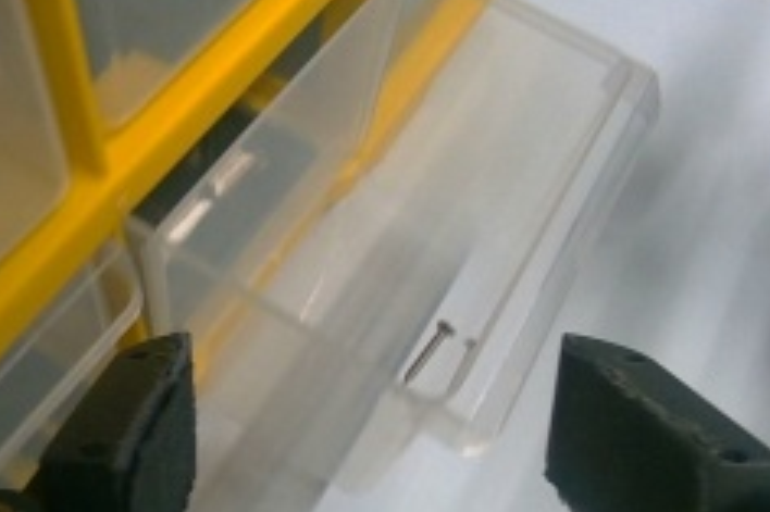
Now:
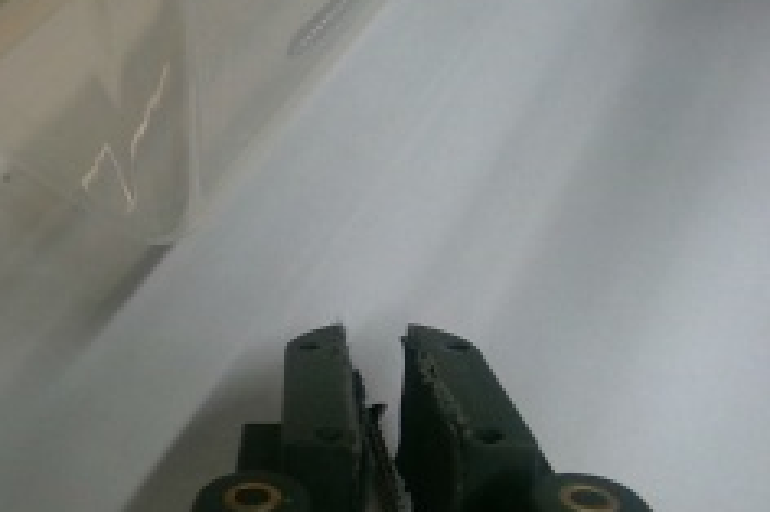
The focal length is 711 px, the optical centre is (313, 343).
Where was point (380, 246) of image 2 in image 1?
[447, 460]
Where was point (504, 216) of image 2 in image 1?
[514, 440]
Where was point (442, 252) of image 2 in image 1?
[480, 463]
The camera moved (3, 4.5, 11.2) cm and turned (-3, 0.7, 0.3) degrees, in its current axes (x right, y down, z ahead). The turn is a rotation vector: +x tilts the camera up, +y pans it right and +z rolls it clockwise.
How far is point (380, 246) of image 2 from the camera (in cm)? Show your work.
Same point in image 1: (447, 460)
Lens distortion: small
Without the rotation = (447, 460) rotated by (3, -0.7, -0.3) degrees = (438, 421)
Disparity in y = 421 - 246 = 175 px
Pixels from centre = 421 - 343 = 78 px
Depth = (focal length × move down - pixels from centre × move ahead) / disparity = (711 × 4.5 - 78 × 11.2) / 175 = (3199.5 - 873.6) / 175 = 2325.9 / 175 = 13.3 cm
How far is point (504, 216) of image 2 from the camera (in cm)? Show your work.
Same point in image 1: (514, 440)
Lens distortion: small
Without the rotation = (514, 440) rotated by (3, -0.7, -0.3) degrees = (504, 401)
Disparity in y = 401 - 216 = 185 px
Pixels from centre = 401 - 343 = 58 px
Depth = (focal length × move down - pixels from centre × move ahead) / disparity = (711 × 4.5 - 58 × 11.2) / 185 = (3199.5 - 649.6) / 185 = 2549.9 / 185 = 13.8 cm
